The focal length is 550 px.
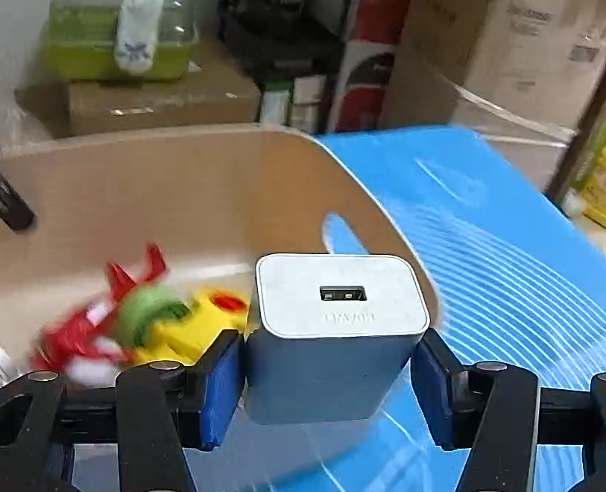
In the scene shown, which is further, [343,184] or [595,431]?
[343,184]

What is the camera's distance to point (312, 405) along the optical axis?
14.0cm

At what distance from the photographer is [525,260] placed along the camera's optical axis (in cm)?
50.8

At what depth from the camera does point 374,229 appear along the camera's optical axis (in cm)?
33.2

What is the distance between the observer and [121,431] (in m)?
0.076

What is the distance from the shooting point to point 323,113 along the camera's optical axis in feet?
4.306

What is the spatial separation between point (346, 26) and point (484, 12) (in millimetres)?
350

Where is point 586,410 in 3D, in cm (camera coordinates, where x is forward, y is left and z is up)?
(8.4, -4.8, -2.9)

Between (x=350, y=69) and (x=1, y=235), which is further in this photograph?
(x=350, y=69)

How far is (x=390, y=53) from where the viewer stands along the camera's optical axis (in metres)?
1.222

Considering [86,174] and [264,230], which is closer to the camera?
[86,174]

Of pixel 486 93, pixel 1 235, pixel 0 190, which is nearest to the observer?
pixel 0 190

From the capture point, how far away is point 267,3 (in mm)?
1181

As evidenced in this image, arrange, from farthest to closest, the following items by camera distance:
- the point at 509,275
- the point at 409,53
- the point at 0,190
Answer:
1. the point at 409,53
2. the point at 509,275
3. the point at 0,190

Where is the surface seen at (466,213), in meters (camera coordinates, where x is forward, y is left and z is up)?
(0.548, -0.166, 0.032)

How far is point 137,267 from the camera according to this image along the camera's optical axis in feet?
1.333

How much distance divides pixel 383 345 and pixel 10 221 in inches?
11.31

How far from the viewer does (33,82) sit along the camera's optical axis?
1.265 m

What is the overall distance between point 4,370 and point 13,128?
806mm

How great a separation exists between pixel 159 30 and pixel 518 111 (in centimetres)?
76.1

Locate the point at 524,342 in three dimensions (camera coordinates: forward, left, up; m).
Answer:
(0.426, -0.180, -0.081)

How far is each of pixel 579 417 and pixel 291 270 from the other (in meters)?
0.072

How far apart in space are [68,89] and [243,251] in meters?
0.807
